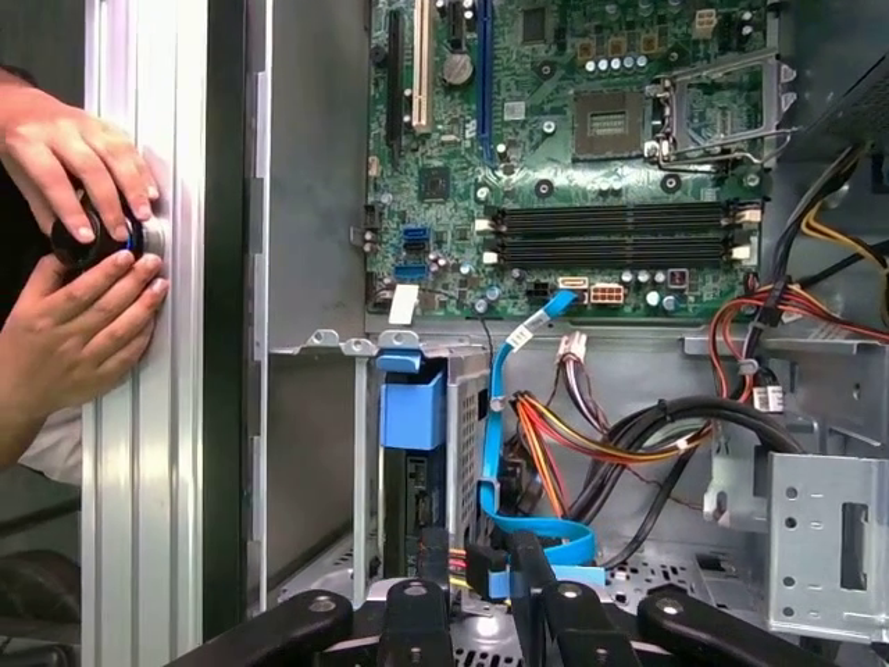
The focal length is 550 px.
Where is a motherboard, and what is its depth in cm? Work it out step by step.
Pixel: (566, 145)
Opposite edges: (368, 156), (763, 163)
Apparent size = √((763 − 368)² + (163 − 156)²) = 395 px
Actual size ≈ 24.3 cm
Distance = focal length × actual size / apparent size = 550 × 24.3 / 395 = 33.8 cm
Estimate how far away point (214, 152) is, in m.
0.228
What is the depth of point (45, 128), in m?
0.394
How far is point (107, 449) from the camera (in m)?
0.463
